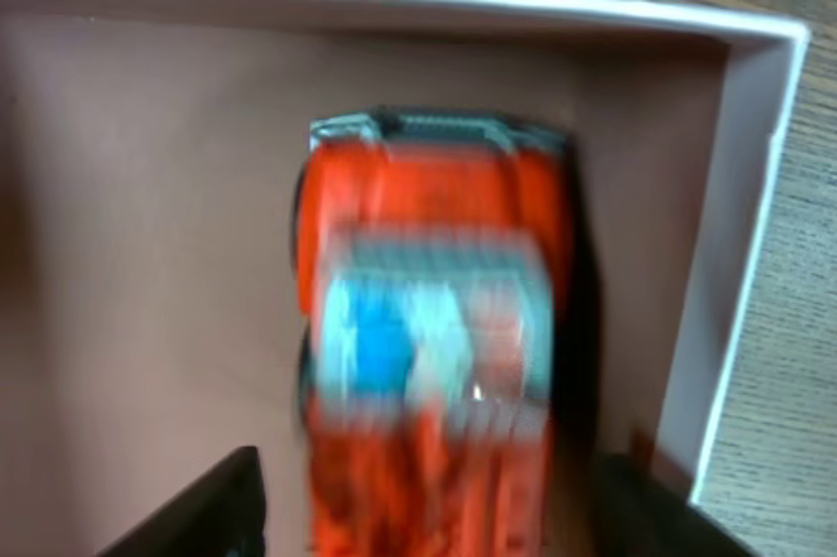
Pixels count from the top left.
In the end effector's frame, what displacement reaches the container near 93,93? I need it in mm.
left: 91, up: 46 and forward: 84
